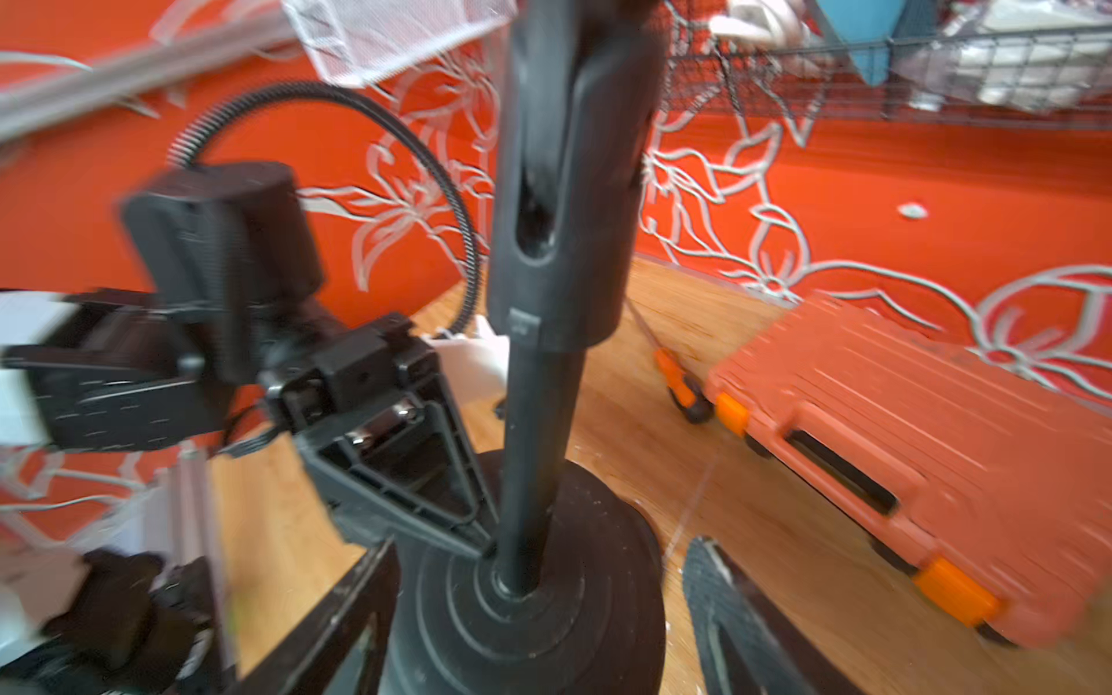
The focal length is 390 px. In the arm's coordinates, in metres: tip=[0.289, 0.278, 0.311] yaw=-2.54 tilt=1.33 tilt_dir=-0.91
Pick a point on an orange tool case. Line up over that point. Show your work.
Orange tool case: at (959, 459)
Going straight down, the gripper lands at: (583, 638)
Gap right in the picture ~ 0.283 m
Gap up in the picture ~ 0.140 m
Picture right, in the arm's axes = (cos(yaw), sin(yaw)) = (cos(-2.54), sin(-2.54)) = (-0.824, -0.566)
Picture up, in the arm's axes = (-sin(yaw), cos(yaw)) = (0.566, -0.824)
Move = gap right * picture right + gap up * picture up = 0.283 * (-0.824, -0.566) + 0.140 * (0.566, -0.824) = (-0.154, -0.276) m
Target = tip + move = (0.289, 0.278) + (-0.154, -0.276) = (0.135, 0.002) m
Distance to move = sqrt((-0.154)**2 + (-0.276)**2) = 0.316 m
Lined up before the move (within 0.02 m)? 0.316 >= 0.02, so no
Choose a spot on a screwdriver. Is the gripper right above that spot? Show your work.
Screwdriver: at (685, 387)
Going straight down, the gripper lands at: (583, 638)
Gap right in the picture ~ 0.105 m
Gap up in the picture ~ 0.266 m
Picture right, in the arm's axes = (cos(yaw), sin(yaw)) = (cos(-2.54), sin(-2.54)) = (-0.824, -0.566)
Picture up, in the arm's axes = (-sin(yaw), cos(yaw)) = (0.566, -0.824)
Move = gap right * picture right + gap up * picture up = 0.105 * (-0.824, -0.566) + 0.266 * (0.566, -0.824) = (0.064, -0.279) m
Target = tip + move = (0.289, 0.278) + (0.064, -0.279) = (0.353, -0.001) m
Distance to move = sqrt(0.064**2 + (-0.279)**2) = 0.286 m
Lined up (within 0.02 m)? 0.286 >= 0.02, so no
